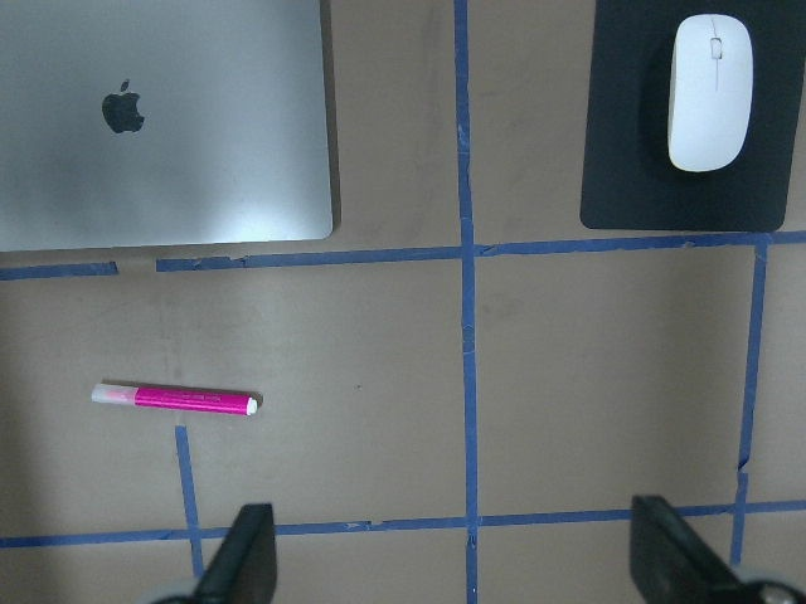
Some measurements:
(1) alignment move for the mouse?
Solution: 20.8cm right and 20.5cm up
